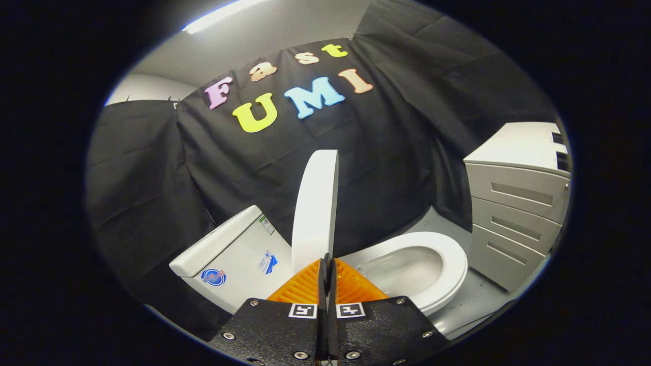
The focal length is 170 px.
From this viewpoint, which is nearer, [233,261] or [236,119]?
[233,261]

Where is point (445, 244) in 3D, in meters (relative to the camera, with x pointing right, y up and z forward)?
(0.286, -0.158, 0.324)

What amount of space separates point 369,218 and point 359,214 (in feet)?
0.246

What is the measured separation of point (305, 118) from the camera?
3.071 ft

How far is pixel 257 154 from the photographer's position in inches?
35.49

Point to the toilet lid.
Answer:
(315, 208)

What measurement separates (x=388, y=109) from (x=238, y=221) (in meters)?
1.148

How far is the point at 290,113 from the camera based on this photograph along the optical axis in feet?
3.031

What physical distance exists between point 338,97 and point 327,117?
0.199 m

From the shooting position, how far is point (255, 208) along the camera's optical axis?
1.414 ft

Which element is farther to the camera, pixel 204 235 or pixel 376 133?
pixel 376 133

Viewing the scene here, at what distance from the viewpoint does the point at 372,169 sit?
101.4 cm

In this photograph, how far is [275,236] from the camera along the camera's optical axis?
0.444m

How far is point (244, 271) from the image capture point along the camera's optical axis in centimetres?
27.6

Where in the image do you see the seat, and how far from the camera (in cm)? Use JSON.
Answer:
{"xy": [447, 254], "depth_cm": 29.4}

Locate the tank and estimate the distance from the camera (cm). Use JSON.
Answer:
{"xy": [232, 254], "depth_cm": 27.5}

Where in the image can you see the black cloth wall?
[142, 178]

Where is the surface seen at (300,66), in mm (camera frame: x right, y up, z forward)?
(-232, 1067, 910)

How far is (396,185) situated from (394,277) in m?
0.772

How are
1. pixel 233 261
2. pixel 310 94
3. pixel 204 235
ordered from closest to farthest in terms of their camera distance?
pixel 233 261, pixel 204 235, pixel 310 94

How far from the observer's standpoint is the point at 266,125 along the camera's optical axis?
91.1 cm

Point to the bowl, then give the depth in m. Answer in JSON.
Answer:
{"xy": [407, 269], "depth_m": 0.400}
